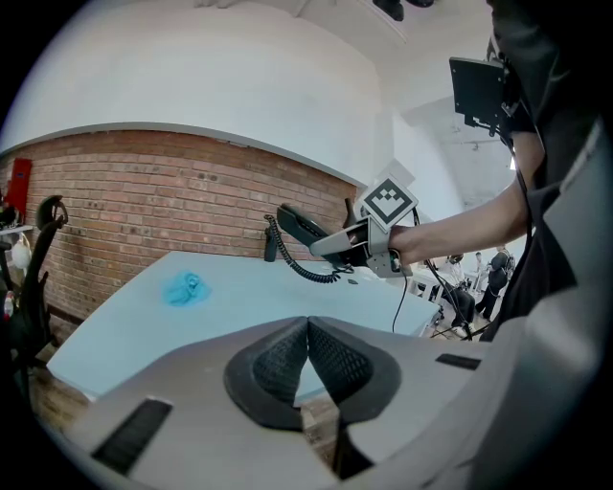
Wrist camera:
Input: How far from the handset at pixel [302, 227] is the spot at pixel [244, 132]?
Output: 706 mm
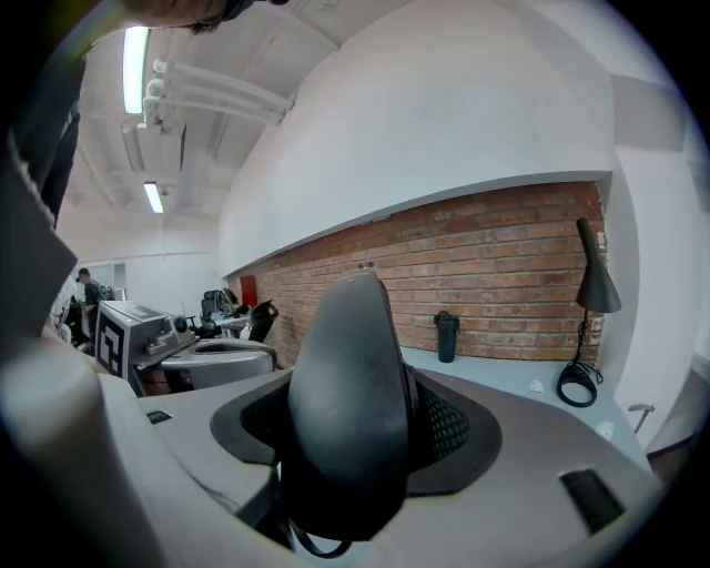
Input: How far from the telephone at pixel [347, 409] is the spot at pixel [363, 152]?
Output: 929 mm
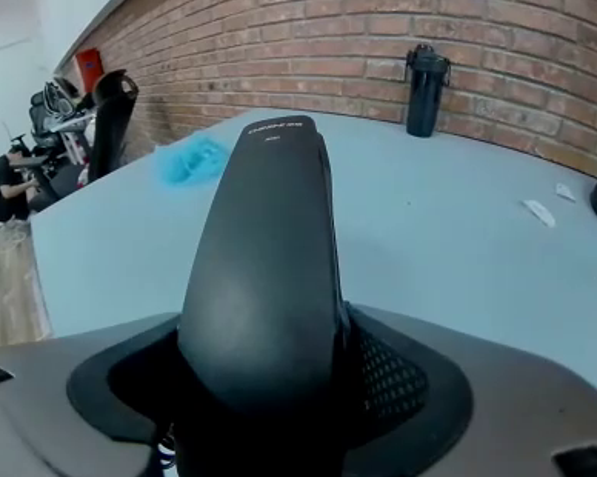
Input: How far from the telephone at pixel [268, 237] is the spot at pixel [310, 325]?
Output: 39 mm
